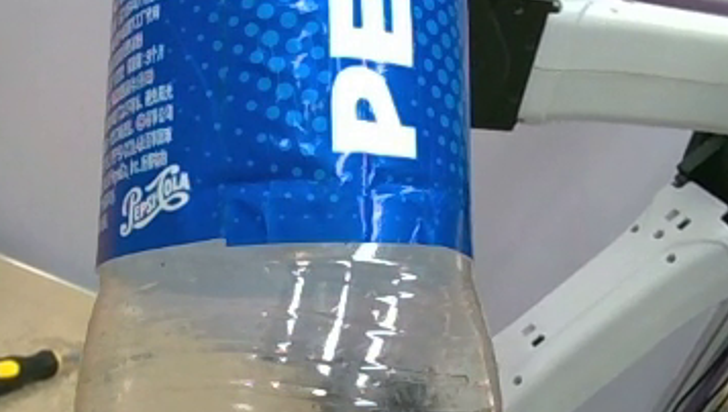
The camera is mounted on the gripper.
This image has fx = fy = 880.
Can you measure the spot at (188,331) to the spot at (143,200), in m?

0.020 m

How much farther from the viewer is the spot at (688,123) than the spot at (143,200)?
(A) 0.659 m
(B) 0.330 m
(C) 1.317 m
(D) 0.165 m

(B)

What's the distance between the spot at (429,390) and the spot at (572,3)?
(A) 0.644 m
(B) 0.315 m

(B)

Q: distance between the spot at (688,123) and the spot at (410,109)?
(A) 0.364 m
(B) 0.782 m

(A)

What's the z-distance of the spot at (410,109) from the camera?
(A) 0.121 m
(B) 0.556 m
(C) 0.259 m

(A)

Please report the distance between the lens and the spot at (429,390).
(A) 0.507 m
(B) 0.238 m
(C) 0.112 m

(C)

